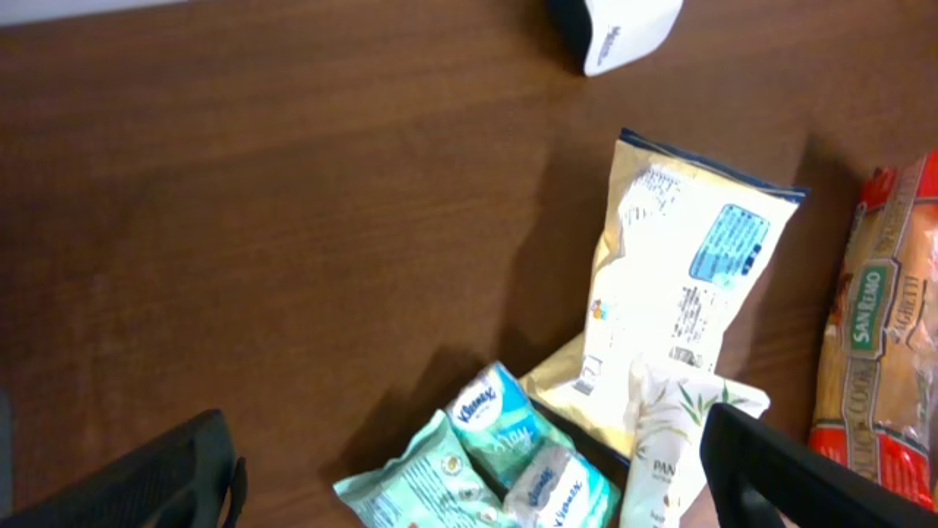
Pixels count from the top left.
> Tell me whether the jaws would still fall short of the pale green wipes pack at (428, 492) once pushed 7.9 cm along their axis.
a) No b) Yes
b) Yes
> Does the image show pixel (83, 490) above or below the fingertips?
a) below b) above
a) below
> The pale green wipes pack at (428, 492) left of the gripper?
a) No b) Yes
b) Yes
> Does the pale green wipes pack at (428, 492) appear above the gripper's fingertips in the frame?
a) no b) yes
a) no
